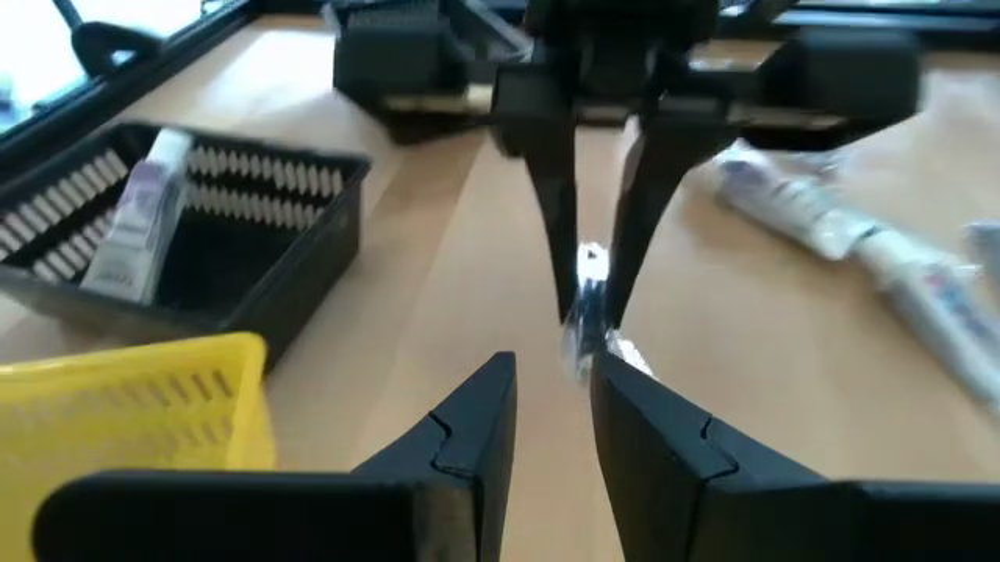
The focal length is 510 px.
**Question:** Hey, if I nudge the gripper 30 mm forward, are the fingertips going to end up past the yellow basket at [150, 406]? Reply YES or NO.
**Answer:** NO

**Question:** Compared with the black basket at [261, 252], is the white mini tube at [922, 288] on the right or the left in the picture?
**Answer:** right

**Question:** With the white mini tube as the goal, is the required motion of the yellow basket at [150, 406] to the left or to the right in the image?
**Answer:** right

**Question:** To widen the gap from the yellow basket at [150, 406], which vertical direction should the gripper move in the picture?
**Answer:** up

**Question:** to bring the black basket at [261, 252] to the yellow basket at [150, 406], closer to camera or farther from camera?
**Answer:** closer

**Question:** To place the yellow basket at [150, 406] at the white mini tube, would a person move it down or up in the picture?
**Answer:** up

